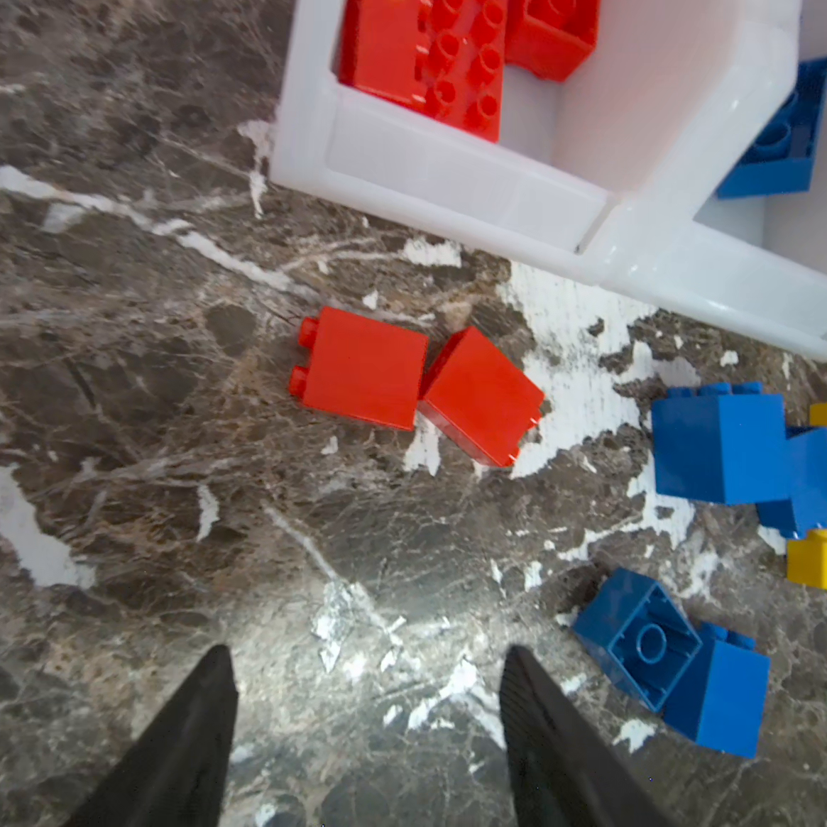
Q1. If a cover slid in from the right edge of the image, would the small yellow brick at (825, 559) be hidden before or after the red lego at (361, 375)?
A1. Before

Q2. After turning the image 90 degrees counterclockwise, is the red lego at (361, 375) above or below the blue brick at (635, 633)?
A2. Below

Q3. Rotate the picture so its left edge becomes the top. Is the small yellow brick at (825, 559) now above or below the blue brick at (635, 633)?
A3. Below

